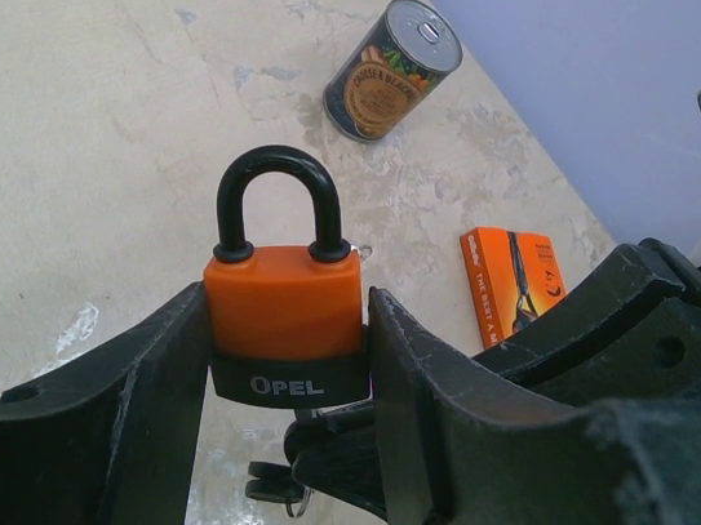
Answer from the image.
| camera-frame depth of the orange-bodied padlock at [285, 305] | 13 centimeters |
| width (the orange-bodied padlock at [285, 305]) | 4 centimeters |
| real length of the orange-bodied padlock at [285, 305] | 7 centimeters |
